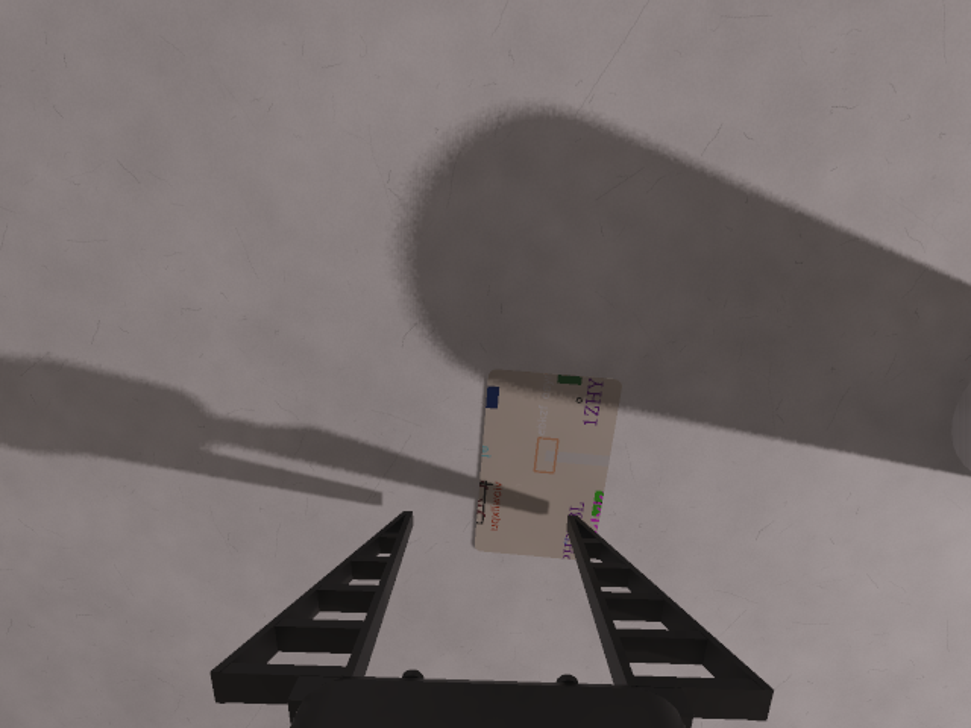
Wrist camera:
By how much, and which way, is the card off to the side of the gripper?

The lateral move that lines the hand up with the card is 2 cm right.

How should the TCP move, along its own three axes, to reach pixel (343, 266)?

I can touch pixel (343, 266) with my fingertips by moving 6 cm left, 10 cm up and 1 cm forward.

What's the fingertip-to-target distance if the target is pixel (47, 244)?

Pixel (47, 244) lies roughly 21 cm from the fingertips.

